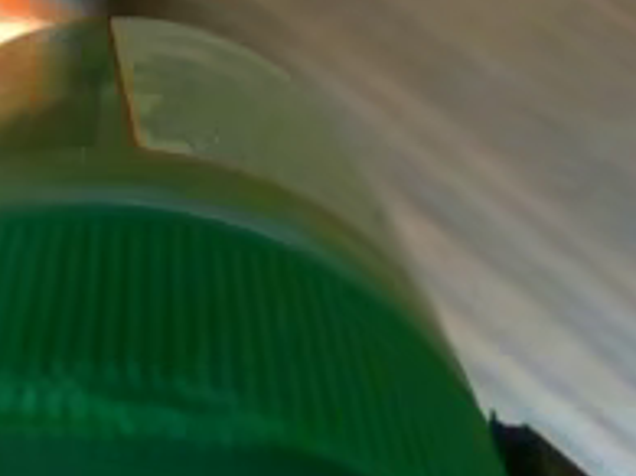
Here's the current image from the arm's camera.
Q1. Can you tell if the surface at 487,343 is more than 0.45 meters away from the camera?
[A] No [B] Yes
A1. [A]

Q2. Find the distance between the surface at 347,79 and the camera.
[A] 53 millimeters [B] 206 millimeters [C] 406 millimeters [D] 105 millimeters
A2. [B]

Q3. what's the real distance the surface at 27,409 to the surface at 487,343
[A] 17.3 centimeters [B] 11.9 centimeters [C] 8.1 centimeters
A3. [A]

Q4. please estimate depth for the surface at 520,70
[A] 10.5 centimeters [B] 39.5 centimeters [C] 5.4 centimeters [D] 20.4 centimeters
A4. [D]

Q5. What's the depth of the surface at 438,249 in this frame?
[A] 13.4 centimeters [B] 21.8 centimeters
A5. [B]

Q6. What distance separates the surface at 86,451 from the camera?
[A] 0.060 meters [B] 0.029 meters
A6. [A]

